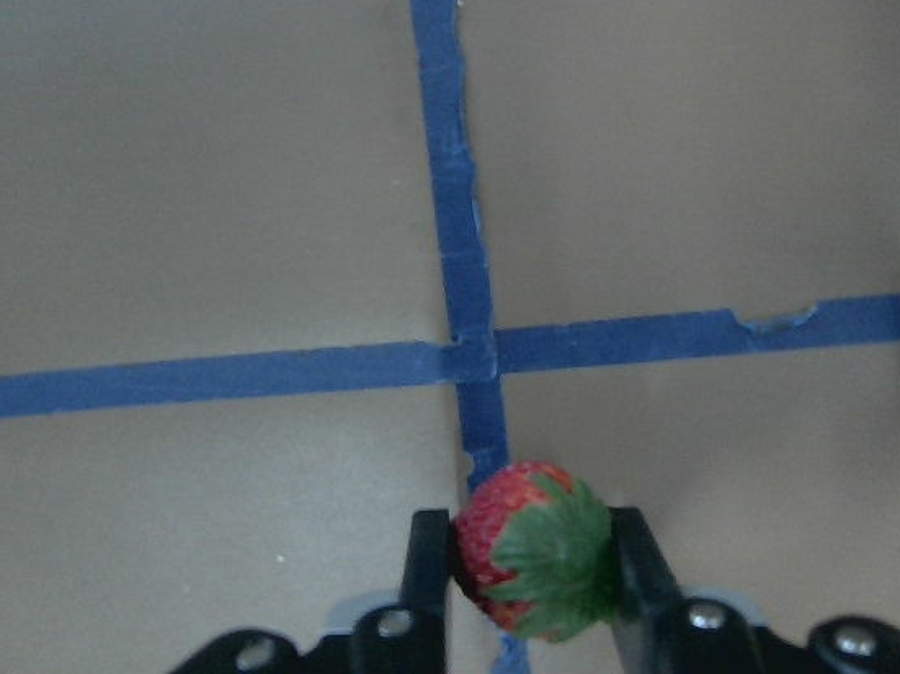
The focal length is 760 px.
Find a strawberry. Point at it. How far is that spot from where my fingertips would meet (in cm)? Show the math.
Where the fingertips would meet: at (526, 557), depth: about 16.0 cm
Strawberry: at (534, 531), depth: about 13.4 cm
Forward = object depth - fingertip depth = 13.4 - 16.0 = -2.6 cm
Right of the fingertips: about -0.1 cm
Down from the fingertips: about -1.4 cm
Distance = sqrt(forward^2 + right^2 + down^2) = sqrt((-2.6)^2 + (-0.1)^2 + (-1.4)^2) = 3.0 cm
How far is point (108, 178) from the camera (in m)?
0.165
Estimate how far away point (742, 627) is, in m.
0.111
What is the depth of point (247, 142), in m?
0.161
